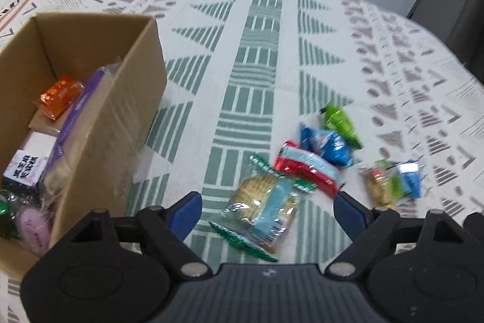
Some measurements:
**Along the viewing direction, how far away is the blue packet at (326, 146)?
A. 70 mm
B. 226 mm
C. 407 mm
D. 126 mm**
B

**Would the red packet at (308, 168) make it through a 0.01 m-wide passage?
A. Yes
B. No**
B

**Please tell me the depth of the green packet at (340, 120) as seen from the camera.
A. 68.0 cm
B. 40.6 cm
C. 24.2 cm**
C

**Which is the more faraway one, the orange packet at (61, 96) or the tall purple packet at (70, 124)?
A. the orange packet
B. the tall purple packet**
A

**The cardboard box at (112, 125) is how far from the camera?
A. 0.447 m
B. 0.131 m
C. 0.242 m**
B

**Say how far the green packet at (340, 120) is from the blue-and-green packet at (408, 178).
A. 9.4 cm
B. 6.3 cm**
A

